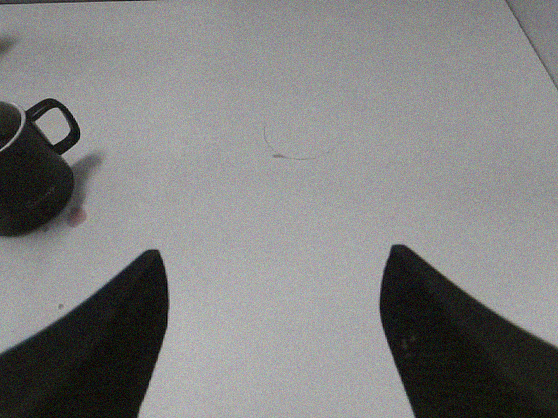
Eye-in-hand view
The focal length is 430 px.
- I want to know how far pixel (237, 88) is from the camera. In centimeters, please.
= 50.0
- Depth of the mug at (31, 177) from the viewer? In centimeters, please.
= 35.1
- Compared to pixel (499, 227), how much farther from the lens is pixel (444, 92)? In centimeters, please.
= 10.9
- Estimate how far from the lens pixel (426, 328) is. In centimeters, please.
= 9.3
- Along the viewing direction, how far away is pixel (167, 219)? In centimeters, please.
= 38.9
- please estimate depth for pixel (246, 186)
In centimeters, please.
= 40.9
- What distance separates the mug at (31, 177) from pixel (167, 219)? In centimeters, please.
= 11.3
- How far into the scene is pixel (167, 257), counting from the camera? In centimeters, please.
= 36.5
